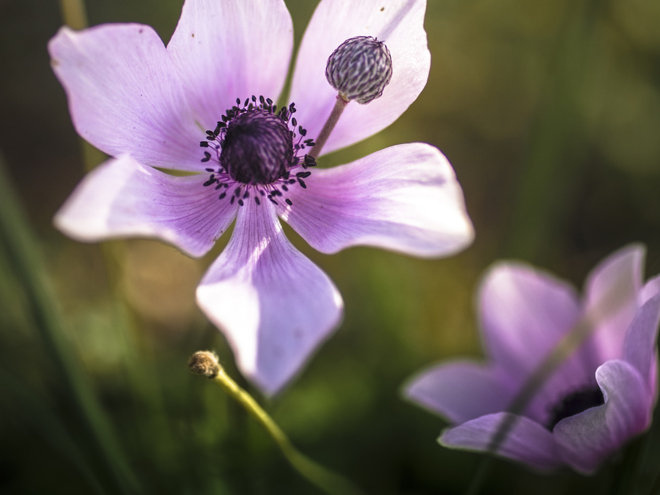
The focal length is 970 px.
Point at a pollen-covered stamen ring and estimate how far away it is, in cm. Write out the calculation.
Position in the image: (257, 151)
Edges: (206, 168), (306, 134)
Apparent size = √((306 − 206)² + (168 − 134)²) = 106 px
Actual size ≈ 1.2 cm
Distance from the camera = focal length × actual size / apparent size = 970 × 1.2 / 106 = 11.0 cm
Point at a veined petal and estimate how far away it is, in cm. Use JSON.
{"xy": [228, 33], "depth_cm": 10.7}
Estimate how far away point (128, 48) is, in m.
0.097
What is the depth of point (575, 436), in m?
0.100
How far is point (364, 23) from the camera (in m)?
0.103
